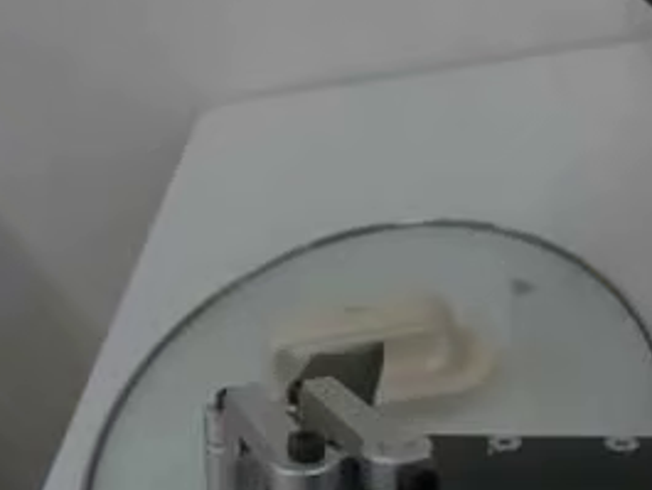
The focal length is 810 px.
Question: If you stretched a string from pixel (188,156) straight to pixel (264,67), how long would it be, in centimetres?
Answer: Approx. 9.8cm.

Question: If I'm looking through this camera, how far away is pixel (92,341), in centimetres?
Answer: Approx. 86.9cm.

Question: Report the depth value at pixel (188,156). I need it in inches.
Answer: Approx. 25.1in.

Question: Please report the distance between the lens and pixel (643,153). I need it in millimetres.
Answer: Approx. 510mm.

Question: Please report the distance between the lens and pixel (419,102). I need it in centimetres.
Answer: Approx. 62.3cm.

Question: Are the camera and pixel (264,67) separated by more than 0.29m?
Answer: Yes.

